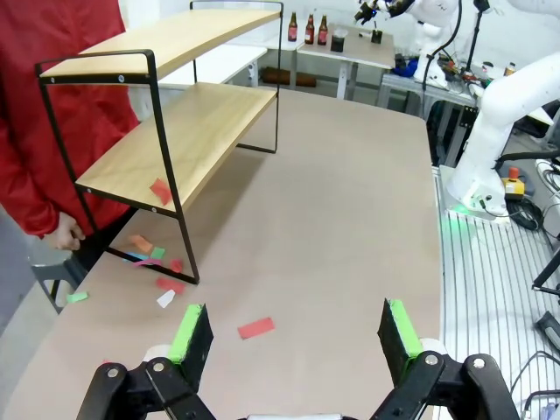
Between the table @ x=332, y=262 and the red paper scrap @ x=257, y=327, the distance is 17.4 centimeters.
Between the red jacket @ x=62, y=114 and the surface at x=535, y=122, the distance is 272.6 centimeters.
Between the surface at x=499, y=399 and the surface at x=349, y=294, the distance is 43.2 centimeters.
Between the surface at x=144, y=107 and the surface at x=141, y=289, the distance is 131.1 centimeters.
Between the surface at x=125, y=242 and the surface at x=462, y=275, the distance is 76.0 centimeters.
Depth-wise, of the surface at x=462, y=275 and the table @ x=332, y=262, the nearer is the table @ x=332, y=262.
